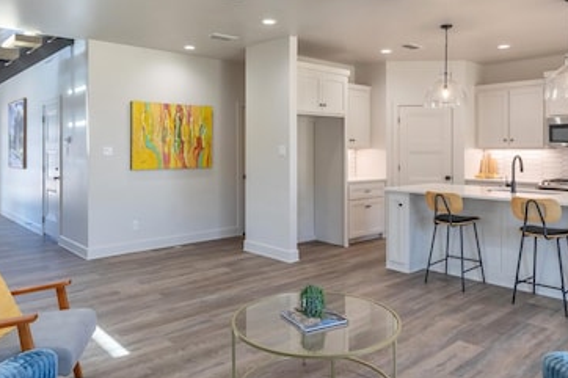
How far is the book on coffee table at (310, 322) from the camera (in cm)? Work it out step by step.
Opposite edges: (281, 317), (348, 321)
True span ≈ 35.7 cm
Apparent span = √((348 - 281)² + (321 - 317)²) = 67 px
Focal length ≈ 480 px
Depth = focal length × true span / apparent span = 480 × 35.7 / 67 = 255.8 cm
